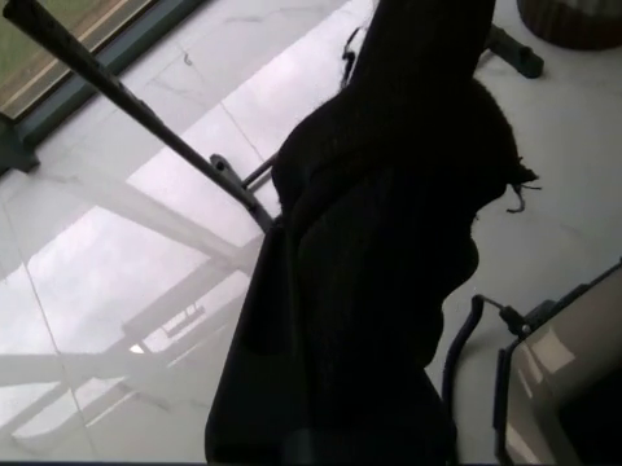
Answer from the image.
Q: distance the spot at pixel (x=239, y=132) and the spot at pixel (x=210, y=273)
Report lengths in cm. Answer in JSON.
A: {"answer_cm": 38.4}
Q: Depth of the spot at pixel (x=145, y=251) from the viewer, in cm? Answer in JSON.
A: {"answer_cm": 106.4}
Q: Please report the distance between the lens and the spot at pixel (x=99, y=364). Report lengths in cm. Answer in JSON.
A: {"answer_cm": 100.5}
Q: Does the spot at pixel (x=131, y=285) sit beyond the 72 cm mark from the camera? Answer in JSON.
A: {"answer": true}
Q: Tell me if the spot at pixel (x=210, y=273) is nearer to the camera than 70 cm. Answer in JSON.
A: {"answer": false}
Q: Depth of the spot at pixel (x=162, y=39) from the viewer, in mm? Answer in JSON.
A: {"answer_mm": 1237}
